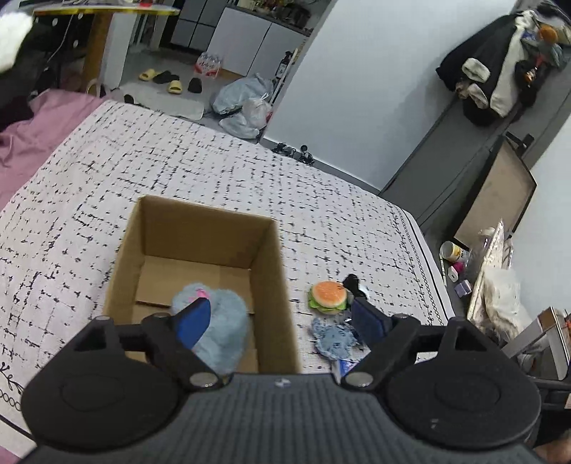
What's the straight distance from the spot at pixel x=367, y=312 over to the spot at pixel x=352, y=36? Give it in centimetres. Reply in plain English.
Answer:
Around 150.4cm, point to point.
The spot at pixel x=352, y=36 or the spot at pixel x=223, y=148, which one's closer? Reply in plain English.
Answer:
The spot at pixel x=223, y=148, by the look of it.
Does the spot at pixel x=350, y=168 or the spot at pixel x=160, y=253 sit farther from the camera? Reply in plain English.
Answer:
The spot at pixel x=350, y=168, by depth.
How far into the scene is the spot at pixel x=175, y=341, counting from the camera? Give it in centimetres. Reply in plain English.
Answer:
Somewhere near 7.7cm.
